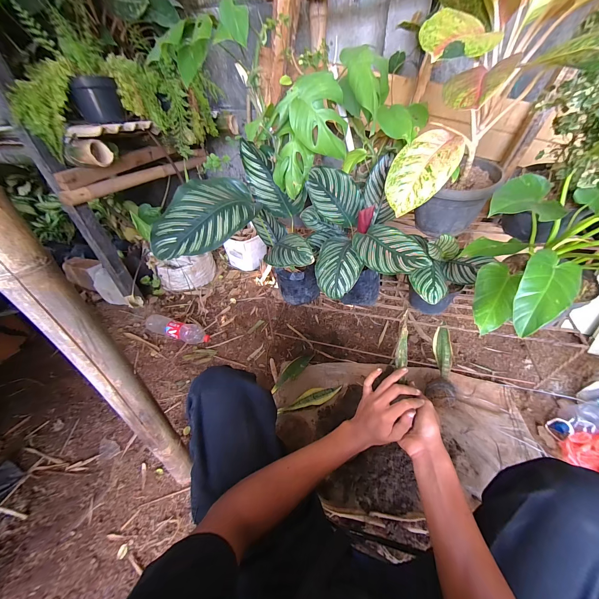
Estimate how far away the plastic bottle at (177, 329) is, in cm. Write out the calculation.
Endpoints: (145, 322), (209, 339)
Physical span ≈ 31.6 cm
Span in the image = sqrt((209 - 145)^2 + (339 - 322)^2) = 66 px
Focal length ≈ 260 px
Depth = focal length * physical span / span in the image = 260 * 31.6 / 66 = 124.5 cm
